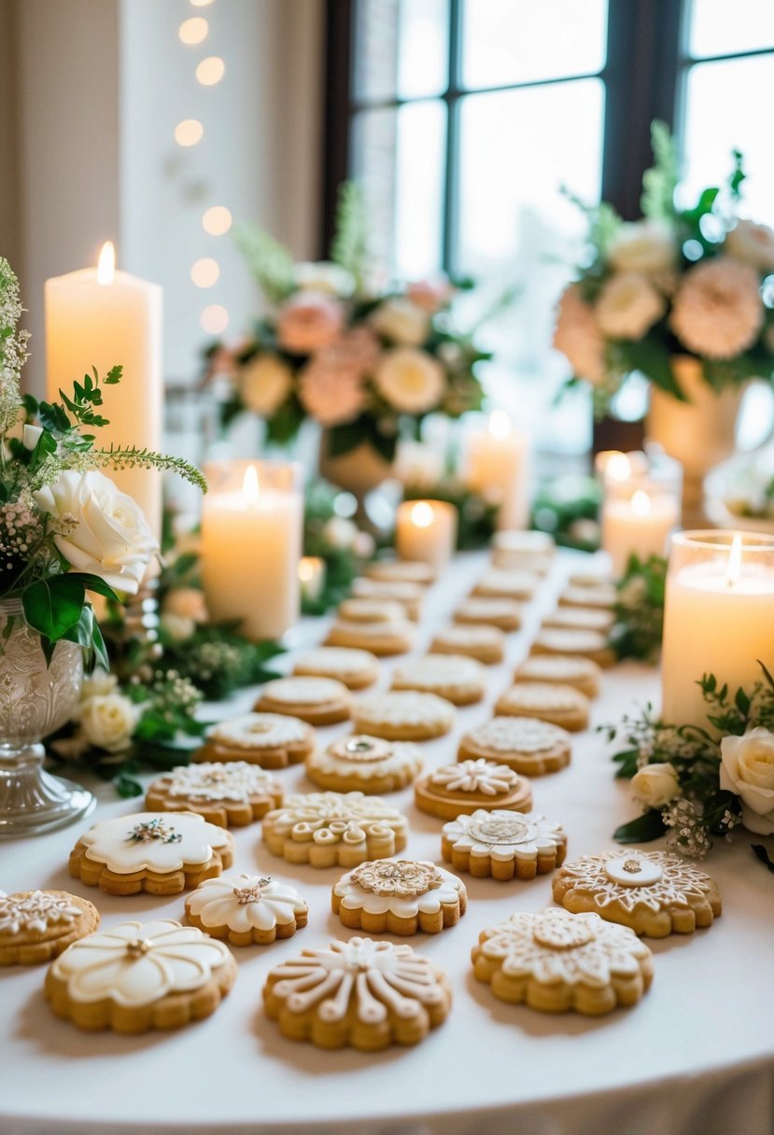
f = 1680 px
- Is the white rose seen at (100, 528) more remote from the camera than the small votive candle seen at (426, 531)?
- no
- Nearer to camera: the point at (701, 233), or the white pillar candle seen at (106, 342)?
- the white pillar candle seen at (106, 342)
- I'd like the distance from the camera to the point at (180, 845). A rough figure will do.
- 1.0 m
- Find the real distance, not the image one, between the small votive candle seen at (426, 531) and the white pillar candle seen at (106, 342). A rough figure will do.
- 0.5 m
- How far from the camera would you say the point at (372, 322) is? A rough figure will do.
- 1.6 m
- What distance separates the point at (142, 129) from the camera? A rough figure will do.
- 1.8 m
